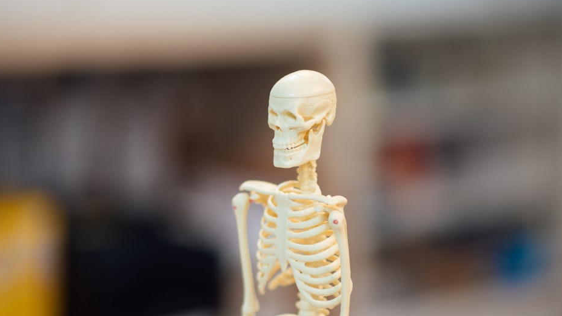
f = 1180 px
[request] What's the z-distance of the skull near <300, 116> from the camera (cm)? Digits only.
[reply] 70
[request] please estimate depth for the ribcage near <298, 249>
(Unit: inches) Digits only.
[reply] 29
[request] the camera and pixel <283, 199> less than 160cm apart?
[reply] yep
